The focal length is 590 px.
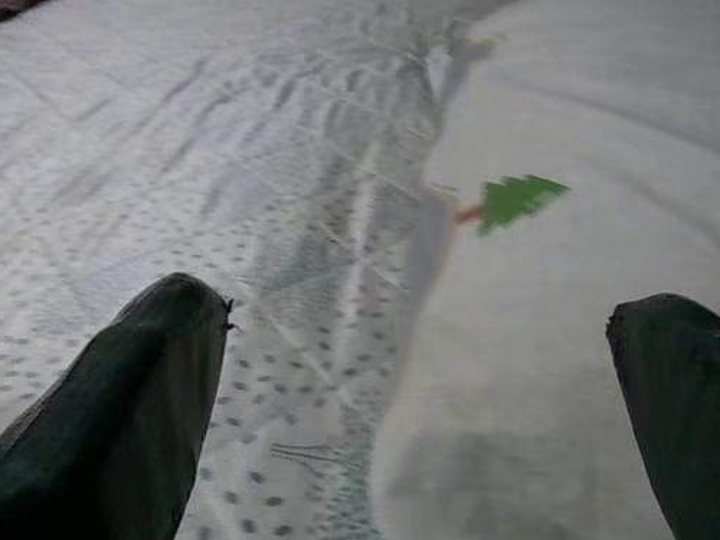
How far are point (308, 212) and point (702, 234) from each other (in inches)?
13.96

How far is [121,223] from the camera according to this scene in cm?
52.3

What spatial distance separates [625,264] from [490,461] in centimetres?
9.5

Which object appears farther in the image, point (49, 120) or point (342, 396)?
point (49, 120)

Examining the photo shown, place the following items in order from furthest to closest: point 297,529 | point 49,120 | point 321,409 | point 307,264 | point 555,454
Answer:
point 49,120 > point 307,264 > point 321,409 > point 297,529 > point 555,454

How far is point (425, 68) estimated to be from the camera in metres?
0.831

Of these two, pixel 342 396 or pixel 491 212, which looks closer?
pixel 491 212

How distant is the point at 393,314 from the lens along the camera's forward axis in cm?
41.9

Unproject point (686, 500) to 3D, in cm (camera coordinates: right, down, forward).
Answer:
(4.5, 3.2, 7.9)

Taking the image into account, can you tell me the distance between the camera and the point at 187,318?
85mm

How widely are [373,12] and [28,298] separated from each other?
0.839m

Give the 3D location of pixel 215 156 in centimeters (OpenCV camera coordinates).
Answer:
(-15.2, -11.9, 62.6)

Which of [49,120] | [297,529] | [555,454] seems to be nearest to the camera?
[555,454]

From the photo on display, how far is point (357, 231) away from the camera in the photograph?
504mm

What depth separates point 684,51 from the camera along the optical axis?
321 millimetres

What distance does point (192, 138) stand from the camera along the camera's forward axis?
0.665m

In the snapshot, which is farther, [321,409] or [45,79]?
[45,79]

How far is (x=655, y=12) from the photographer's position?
0.374m

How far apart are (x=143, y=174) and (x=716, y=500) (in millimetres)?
598

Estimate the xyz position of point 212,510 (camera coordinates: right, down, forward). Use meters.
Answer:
(-0.075, 0.122, 0.297)

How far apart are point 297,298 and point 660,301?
353 mm

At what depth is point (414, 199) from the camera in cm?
54.6

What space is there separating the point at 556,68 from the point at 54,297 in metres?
0.382
